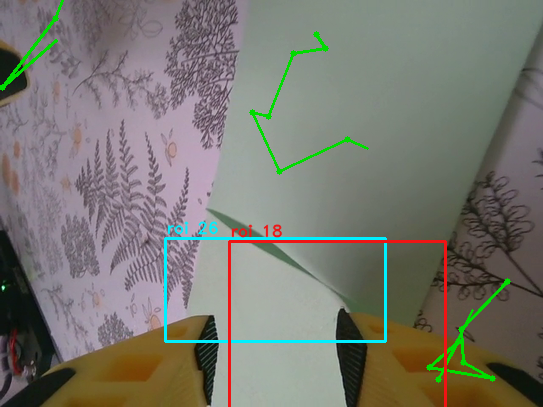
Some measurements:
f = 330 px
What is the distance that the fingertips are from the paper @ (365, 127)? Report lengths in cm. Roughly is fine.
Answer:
7
